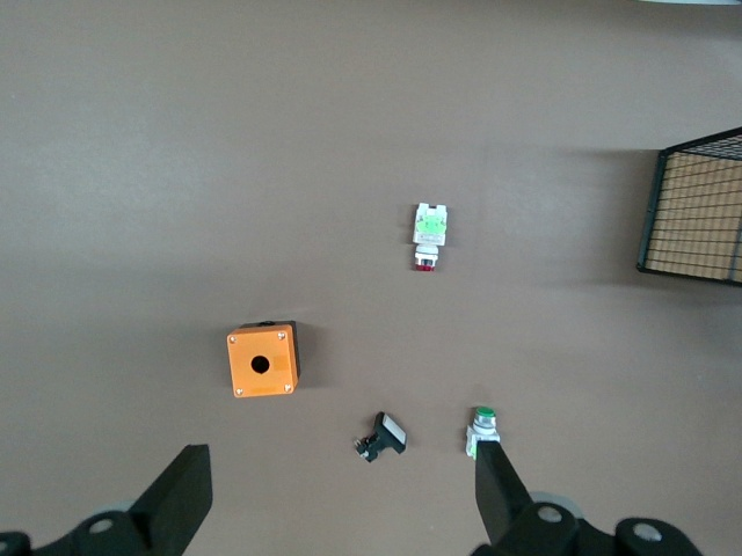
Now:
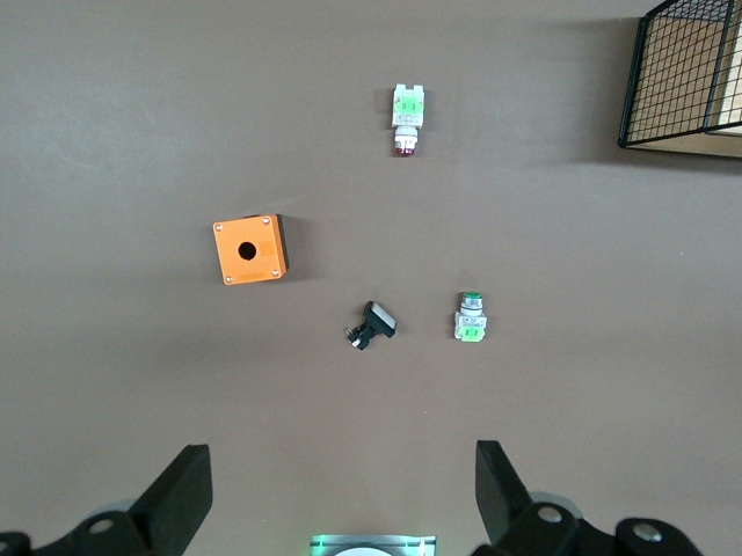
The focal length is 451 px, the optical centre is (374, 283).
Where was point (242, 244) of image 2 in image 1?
[256, 358]
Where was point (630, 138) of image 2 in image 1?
[649, 265]
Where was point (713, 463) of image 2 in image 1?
out of view
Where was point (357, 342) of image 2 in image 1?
[366, 454]
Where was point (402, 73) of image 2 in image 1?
[425, 190]
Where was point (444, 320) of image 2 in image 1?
[455, 433]
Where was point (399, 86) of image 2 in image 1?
[422, 205]
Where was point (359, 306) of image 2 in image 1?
[370, 416]
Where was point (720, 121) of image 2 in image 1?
out of view
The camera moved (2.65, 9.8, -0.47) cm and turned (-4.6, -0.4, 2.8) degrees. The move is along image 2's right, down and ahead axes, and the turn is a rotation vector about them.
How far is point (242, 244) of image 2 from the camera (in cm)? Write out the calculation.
In image 1: (256, 358)
Lens distortion: small
Without the rotation = (256, 358) rotated by (4.6, 0.4, -2.8) degrees = (263, 327)
Disparity in y = 327 − 244 = 83 px
Pixels from centre = 327 − 283 = 44 px
Depth = (focal length × move down − pixels from centre × move ahead) ÷ disparity = (451 × 9.8 − 44 × (-0.47)) ÷ 83 = (4419.8 − (-20.68)) ÷ 83 = 4440.48 ÷ 83 = 53.5 cm
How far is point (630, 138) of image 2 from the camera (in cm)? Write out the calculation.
In image 1: (649, 265)
Lens distortion: small
Without the rotation = (649, 265) rotated by (4.6, 0.4, -2.8) degrees = (653, 215)
Disparity in y = 215 − 138 = 77 px
Pixels from centre = 215 − 283 = -68 px
Depth = (focal length × move down − pixels from centre × move ahead) ÷ disparity = (451 × 9.8 − (-68) × (-0.47)) ÷ 77 = (4419.8 − 31.96) ÷ 77 = 4387.84 ÷ 77 = 57.0 cm
